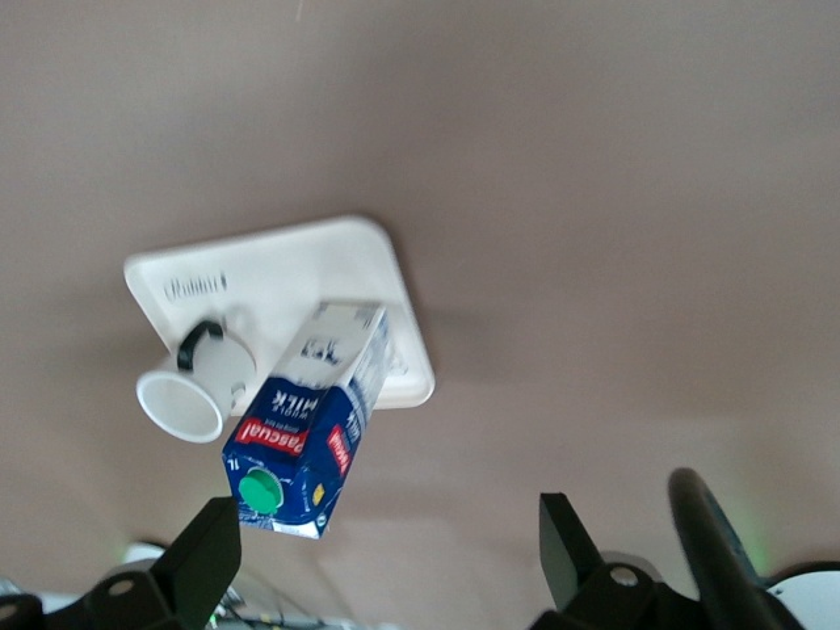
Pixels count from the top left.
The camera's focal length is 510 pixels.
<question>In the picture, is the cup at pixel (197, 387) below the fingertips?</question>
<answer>Nope.</answer>
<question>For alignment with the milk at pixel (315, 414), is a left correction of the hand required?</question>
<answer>Yep.</answer>
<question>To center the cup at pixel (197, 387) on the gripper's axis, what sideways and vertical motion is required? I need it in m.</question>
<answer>left 0.211 / down 0.050</answer>
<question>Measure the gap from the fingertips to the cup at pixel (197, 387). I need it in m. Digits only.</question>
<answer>0.403</answer>
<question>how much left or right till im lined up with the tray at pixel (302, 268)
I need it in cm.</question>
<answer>left 10.5</answer>
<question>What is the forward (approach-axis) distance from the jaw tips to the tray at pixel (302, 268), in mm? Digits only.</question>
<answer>349</answer>
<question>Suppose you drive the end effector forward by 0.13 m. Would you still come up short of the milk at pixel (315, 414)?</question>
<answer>Yep.</answer>
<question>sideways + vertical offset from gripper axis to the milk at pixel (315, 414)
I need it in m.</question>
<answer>left 0.070 / down 0.042</answer>
